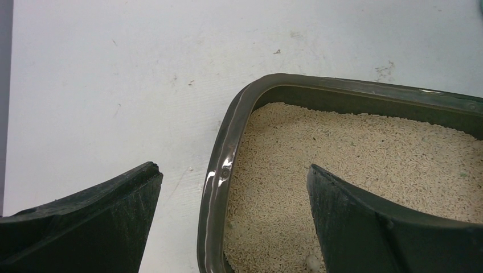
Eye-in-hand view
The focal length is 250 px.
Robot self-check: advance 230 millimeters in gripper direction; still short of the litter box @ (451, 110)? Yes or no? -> no
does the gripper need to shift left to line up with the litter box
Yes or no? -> no
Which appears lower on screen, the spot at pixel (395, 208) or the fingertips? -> the spot at pixel (395, 208)
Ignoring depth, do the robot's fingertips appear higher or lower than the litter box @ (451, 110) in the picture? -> lower
